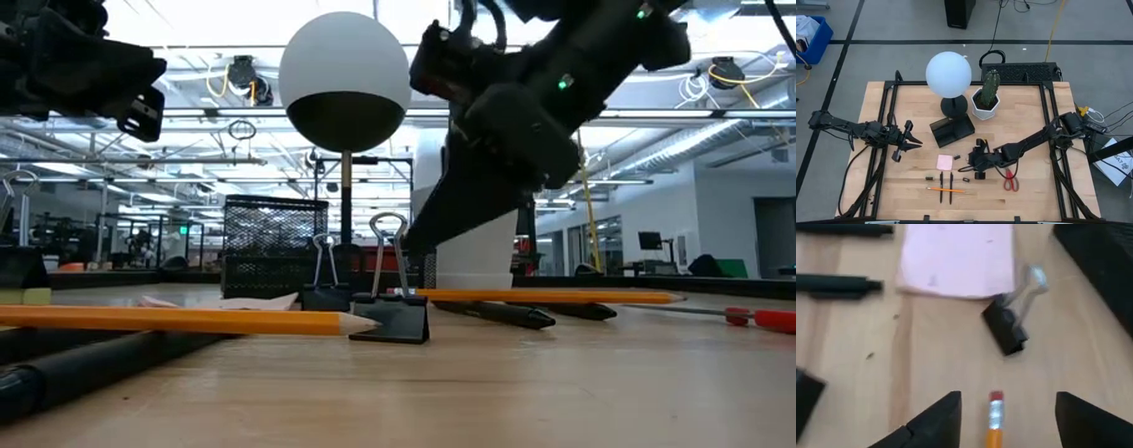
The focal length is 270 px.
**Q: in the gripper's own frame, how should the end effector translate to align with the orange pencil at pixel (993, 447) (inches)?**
Left 0.2 inches / down 1.3 inches

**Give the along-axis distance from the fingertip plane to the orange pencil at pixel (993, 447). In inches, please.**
Approx. 0.6 inches

